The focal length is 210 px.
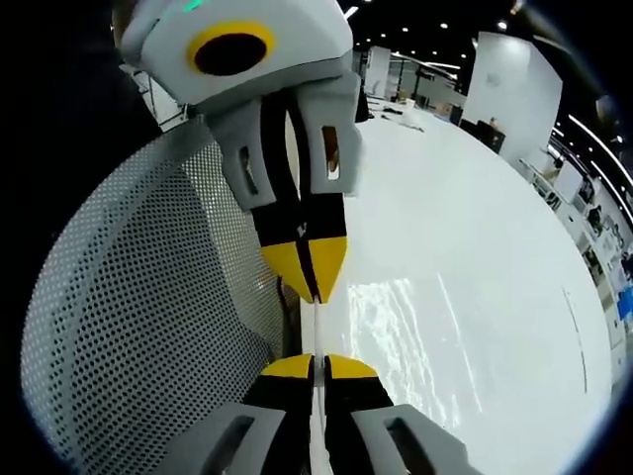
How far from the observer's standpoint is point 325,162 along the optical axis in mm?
94

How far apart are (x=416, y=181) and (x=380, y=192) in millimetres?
113

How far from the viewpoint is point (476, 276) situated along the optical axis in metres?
0.226

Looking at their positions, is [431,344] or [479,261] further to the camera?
[479,261]

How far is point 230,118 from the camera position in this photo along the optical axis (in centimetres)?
8.3

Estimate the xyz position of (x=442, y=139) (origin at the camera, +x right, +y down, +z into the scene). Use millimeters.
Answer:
(535, -491, 673)

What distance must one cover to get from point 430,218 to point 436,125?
3.430 ft

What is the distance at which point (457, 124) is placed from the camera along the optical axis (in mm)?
1956

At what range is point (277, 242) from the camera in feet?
0.376

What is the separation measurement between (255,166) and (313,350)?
145 mm

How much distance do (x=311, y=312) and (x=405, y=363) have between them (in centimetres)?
10.1

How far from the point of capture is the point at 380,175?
361 mm

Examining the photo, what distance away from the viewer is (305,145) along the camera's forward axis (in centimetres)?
9.2

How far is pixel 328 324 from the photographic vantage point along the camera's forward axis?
0.181 meters

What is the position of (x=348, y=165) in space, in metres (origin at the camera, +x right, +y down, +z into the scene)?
(0.015, -0.043, 0.094)

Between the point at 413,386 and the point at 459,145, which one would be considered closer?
the point at 413,386

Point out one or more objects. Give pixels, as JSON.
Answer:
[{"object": "bag", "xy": [148, 327]}]

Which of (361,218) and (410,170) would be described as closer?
(361,218)
